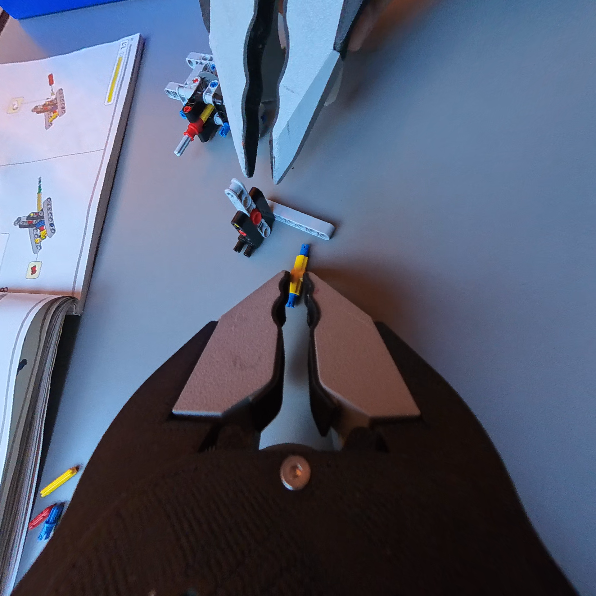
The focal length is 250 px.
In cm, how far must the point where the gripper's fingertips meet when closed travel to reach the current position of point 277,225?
4.0

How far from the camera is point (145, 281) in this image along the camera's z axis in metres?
0.178

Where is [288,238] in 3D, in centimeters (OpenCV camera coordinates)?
(-0.6, -3.9, 16.4)

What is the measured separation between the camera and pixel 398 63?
0.587 ft

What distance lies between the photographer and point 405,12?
18.8cm

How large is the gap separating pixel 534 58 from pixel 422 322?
0.186 meters

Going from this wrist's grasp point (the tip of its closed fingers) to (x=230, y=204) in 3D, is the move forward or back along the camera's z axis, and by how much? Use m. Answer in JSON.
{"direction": "forward", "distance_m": 0.027}

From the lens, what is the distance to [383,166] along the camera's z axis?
16.3 cm

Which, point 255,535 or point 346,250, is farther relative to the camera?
point 346,250

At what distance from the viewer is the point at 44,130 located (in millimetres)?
235

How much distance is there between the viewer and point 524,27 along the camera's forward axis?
166 mm

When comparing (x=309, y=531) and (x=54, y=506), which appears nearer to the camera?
(x=309, y=531)

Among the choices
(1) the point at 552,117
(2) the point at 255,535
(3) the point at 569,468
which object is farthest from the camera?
(1) the point at 552,117

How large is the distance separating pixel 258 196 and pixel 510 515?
0.152m

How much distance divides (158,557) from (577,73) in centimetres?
28.4

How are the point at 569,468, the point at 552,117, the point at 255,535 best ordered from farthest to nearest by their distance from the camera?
the point at 552,117
the point at 569,468
the point at 255,535

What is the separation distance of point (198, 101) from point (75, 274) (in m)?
0.154

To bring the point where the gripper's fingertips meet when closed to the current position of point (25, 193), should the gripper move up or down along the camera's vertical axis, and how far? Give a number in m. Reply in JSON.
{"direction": "up", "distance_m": 0.076}

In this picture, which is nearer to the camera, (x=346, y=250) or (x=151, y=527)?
(x=151, y=527)

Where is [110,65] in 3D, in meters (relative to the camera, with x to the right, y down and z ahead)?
(-0.179, -0.221, 0.238)

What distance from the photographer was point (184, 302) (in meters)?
0.168

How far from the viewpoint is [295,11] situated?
0.107 meters

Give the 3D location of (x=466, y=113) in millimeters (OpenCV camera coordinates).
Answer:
(108, -118, 160)

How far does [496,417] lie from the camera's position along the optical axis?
12.0cm

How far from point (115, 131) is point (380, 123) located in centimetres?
21.8

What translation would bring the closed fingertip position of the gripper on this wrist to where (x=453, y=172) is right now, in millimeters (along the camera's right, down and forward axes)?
(95, -61, 0)

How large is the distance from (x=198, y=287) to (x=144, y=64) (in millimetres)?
237
